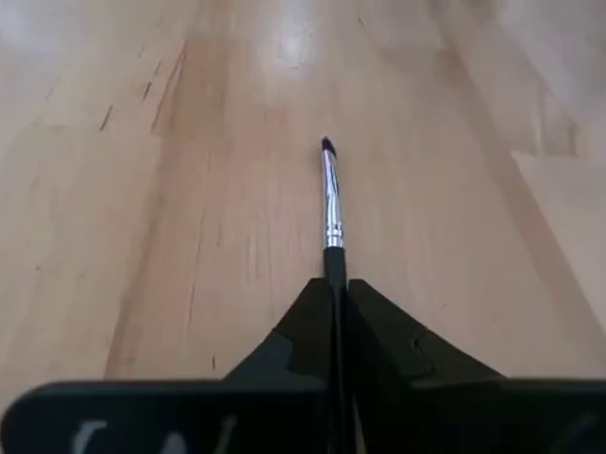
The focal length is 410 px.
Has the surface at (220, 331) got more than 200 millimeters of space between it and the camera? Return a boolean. False
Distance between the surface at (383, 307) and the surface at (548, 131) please 10.5 centimeters
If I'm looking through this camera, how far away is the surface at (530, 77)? 16.4 centimeters
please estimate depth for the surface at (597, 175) 13.6 centimeters
